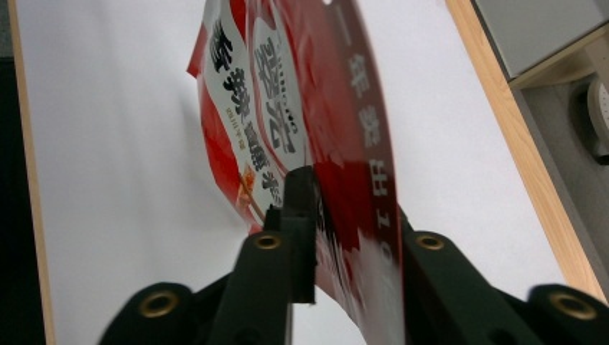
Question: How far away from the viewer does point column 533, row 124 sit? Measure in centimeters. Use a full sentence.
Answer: Point column 533, row 124 sits 141.7 cm from the camera.

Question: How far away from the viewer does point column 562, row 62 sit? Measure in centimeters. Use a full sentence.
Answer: Point column 562, row 62 sits 123.6 cm from the camera.

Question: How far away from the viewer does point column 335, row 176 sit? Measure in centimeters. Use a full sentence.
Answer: Point column 335, row 176 sits 8.0 cm from the camera.

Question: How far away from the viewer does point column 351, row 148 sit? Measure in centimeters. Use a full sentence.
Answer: Point column 351, row 148 sits 7.0 cm from the camera.

